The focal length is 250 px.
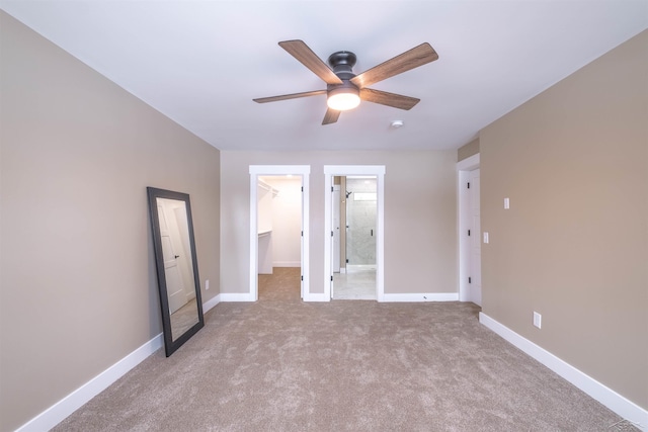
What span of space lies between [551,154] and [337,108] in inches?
73.8

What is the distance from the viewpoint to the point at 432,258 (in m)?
3.96

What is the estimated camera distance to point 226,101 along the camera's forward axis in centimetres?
237

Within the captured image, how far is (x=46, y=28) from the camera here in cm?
147

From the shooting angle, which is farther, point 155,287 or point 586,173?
point 155,287

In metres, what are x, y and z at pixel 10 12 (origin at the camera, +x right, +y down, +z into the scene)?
(-1.68, -1.09, 1.35)

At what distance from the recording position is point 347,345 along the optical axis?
8.44 ft

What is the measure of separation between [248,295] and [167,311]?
161 cm

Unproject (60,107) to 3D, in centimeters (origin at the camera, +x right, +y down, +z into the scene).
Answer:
(-170, -70, 162)

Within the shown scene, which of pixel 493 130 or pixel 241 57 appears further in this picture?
pixel 493 130

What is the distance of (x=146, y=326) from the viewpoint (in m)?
2.36

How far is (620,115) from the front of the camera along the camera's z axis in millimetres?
1633

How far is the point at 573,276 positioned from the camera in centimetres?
195

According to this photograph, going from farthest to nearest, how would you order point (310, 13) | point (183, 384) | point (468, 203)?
point (468, 203) > point (183, 384) > point (310, 13)

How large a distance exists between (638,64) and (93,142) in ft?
11.9

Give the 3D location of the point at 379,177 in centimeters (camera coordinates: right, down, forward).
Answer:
(87, -61, 398)

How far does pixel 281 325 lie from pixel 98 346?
170cm

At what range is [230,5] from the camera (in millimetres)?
1312

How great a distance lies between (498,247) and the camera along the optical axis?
2.80m

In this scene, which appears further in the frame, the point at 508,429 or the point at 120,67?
the point at 120,67

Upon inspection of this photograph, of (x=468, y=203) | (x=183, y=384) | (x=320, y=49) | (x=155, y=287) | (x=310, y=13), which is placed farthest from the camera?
(x=468, y=203)

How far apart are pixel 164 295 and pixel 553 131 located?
147 inches

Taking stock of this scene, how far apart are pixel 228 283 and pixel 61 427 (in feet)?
7.95
